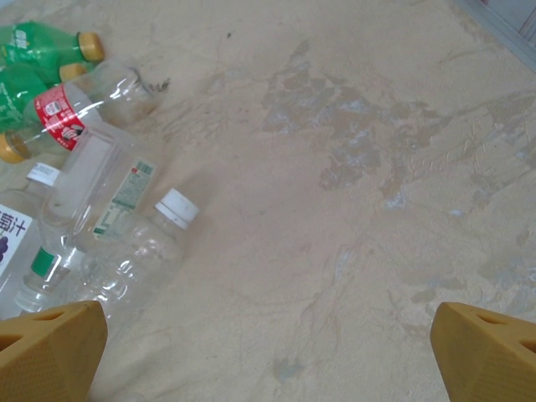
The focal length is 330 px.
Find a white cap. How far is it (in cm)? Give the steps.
Location: (177, 208)
Edges: (163, 197), (192, 220)
Span in pixels = √((192 - 163)² + (220 - 197)²) = 37 px
Real span ≈ 2.8 cm
Distance = focal length · real span / span in pixels = 330 · 2.8 / 37 = 25.0 cm
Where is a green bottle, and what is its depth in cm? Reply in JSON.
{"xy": [36, 43], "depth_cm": 35.4}
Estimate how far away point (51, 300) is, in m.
0.252
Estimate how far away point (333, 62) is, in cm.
33.8
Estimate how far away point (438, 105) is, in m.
0.302
